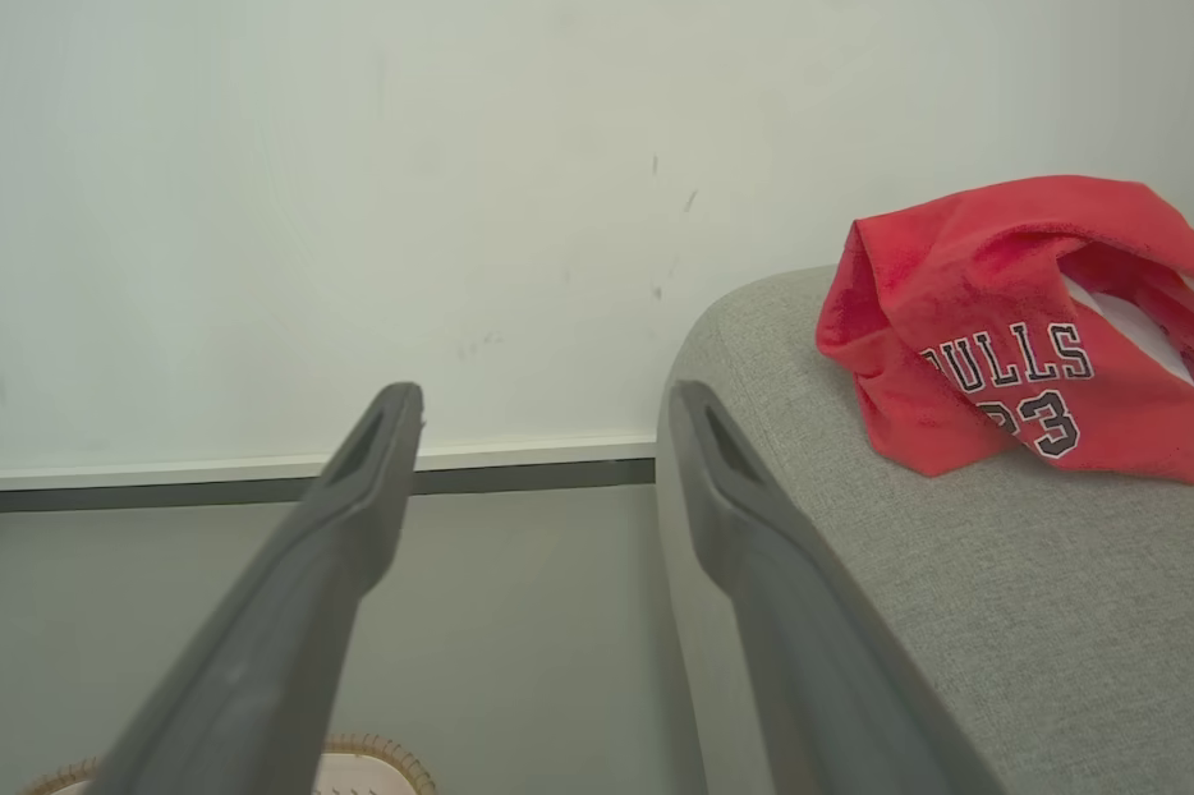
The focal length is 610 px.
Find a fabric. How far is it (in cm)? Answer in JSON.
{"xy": [1041, 320], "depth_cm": 22.2}
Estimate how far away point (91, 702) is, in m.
0.56
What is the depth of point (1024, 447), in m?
0.26
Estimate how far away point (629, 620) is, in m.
0.61
